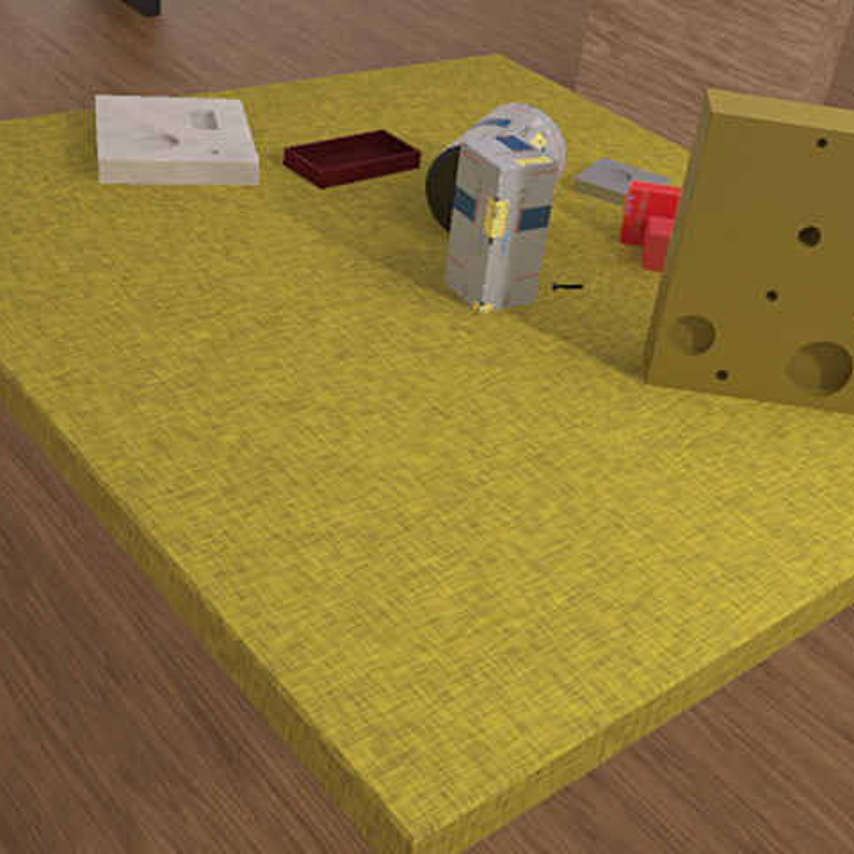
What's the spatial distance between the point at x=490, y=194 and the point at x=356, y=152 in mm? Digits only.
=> 265
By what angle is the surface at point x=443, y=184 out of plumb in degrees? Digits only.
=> 0
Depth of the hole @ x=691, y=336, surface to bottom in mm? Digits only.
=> 8
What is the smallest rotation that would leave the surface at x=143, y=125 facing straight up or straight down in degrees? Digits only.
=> 2
